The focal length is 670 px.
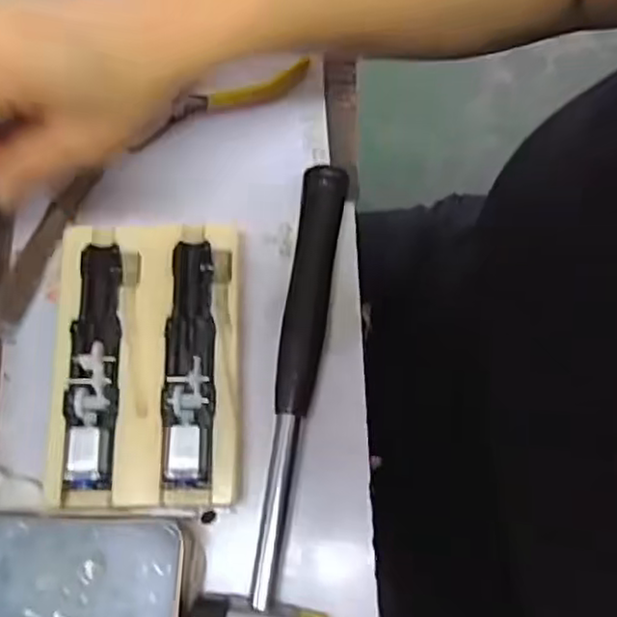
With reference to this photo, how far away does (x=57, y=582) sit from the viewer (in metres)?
0.31

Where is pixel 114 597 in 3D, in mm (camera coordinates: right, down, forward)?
(-87, 129, 297)

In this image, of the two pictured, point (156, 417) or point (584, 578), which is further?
point (584, 578)

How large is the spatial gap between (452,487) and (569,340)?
123 mm

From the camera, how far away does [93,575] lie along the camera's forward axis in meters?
0.31

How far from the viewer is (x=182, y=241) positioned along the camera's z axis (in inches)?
13.34

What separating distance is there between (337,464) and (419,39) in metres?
0.21

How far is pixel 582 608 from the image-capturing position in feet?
1.24

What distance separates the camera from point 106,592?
30.0 cm

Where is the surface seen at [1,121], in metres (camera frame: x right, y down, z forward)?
(-0.120, -0.073, 0.262)

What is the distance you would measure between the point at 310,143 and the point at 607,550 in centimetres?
29.0

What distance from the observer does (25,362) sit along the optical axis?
34.2 centimetres

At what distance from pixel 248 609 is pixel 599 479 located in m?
0.24

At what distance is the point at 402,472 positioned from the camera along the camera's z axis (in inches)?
17.09

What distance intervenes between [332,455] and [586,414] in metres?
0.20

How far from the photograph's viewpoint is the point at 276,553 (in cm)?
31.1

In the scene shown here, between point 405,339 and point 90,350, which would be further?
point 405,339

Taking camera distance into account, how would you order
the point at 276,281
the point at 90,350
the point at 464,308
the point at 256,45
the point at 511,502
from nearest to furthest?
the point at 256,45 → the point at 90,350 → the point at 276,281 → the point at 511,502 → the point at 464,308

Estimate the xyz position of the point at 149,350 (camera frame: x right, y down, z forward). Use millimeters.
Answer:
(-76, 20, 321)

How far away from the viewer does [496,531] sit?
16.23 inches

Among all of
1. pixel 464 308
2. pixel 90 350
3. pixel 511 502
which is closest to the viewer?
pixel 90 350

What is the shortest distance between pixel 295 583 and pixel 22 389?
16.7 centimetres
